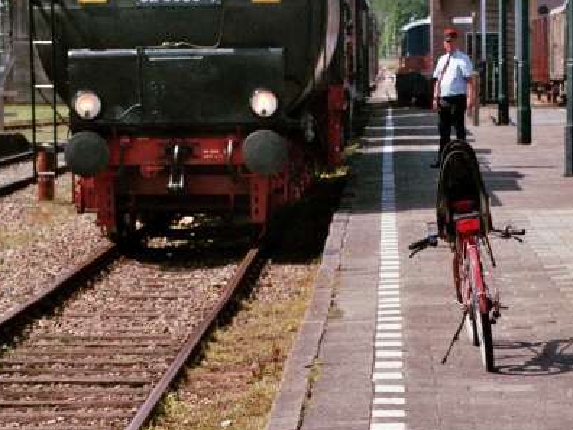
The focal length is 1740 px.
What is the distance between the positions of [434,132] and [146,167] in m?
18.3

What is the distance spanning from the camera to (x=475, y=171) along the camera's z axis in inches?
350

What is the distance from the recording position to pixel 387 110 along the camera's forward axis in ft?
155

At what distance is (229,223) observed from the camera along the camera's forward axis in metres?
17.4

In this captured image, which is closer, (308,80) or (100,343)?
(100,343)

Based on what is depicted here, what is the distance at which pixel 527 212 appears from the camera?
16.3m

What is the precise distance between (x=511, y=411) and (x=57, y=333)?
4.47 m

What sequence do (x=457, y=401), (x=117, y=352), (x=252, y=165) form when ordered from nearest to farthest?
1. (x=457, y=401)
2. (x=117, y=352)
3. (x=252, y=165)

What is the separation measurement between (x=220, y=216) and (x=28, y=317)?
7.31 m

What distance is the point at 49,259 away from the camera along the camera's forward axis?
1509 cm

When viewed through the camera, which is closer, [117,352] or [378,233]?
[117,352]

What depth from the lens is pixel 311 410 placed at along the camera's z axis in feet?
25.3

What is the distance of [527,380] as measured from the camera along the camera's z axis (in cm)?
826

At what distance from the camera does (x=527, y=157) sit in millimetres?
24737

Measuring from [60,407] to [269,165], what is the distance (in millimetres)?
5619

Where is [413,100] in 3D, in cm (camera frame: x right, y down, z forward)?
(362, -327, 4978)

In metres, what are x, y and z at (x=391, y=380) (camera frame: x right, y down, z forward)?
(0.50, 0.79, 8.33)

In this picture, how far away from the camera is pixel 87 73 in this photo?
14880mm

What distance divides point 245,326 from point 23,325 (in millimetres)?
1450

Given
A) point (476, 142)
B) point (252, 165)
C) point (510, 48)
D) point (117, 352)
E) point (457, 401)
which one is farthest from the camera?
point (510, 48)

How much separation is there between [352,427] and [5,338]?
408cm

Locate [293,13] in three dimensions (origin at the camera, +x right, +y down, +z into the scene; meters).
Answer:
(0.06, -1.71, 14.79)
